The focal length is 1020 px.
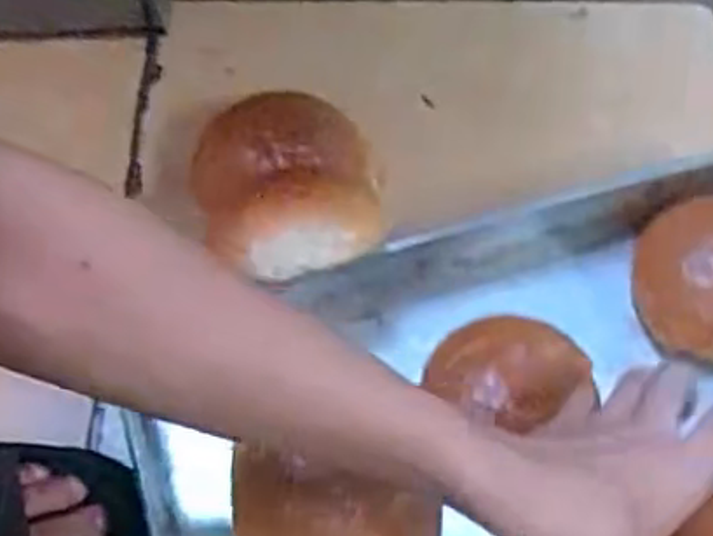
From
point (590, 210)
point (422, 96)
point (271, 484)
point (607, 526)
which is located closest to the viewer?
point (607, 526)

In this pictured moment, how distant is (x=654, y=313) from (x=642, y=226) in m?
0.06

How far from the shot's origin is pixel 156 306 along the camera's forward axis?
0.37 meters

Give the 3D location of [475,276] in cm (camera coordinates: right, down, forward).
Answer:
(7.2, 0.5, 60.9)

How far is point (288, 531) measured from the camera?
1.692 feet

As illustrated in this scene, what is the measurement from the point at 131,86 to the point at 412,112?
19.8 centimetres

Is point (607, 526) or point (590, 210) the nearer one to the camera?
point (607, 526)

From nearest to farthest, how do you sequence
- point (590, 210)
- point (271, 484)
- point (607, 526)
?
point (607, 526)
point (271, 484)
point (590, 210)

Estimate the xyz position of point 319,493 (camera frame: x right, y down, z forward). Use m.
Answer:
(-0.018, 0.113, 0.511)

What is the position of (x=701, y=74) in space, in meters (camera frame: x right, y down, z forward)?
(0.228, -0.128, 0.663)

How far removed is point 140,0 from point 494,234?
30.5 centimetres

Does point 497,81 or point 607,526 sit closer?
point 607,526

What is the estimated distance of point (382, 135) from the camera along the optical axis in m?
0.70

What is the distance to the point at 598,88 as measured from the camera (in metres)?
0.68

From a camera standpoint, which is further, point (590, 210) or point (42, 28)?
point (42, 28)

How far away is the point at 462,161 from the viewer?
0.69 m

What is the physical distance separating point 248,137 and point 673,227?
25.8 cm

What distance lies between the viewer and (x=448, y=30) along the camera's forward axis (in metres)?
0.71

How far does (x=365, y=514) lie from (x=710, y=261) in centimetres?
23.6

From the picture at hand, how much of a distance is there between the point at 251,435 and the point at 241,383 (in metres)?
0.03

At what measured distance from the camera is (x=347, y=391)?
38.1 centimetres

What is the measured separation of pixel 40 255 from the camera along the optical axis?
359 millimetres

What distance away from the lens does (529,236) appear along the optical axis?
592mm
